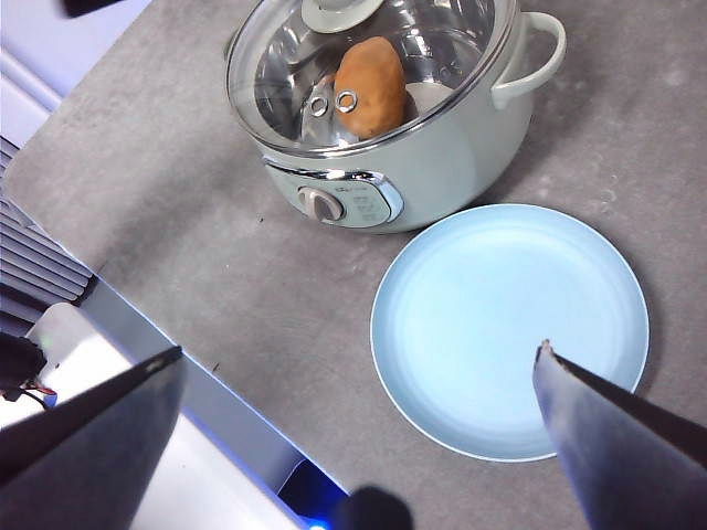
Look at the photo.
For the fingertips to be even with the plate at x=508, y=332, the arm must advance 23 cm.
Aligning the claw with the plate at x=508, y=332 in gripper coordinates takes 11 cm right and 12 cm down.
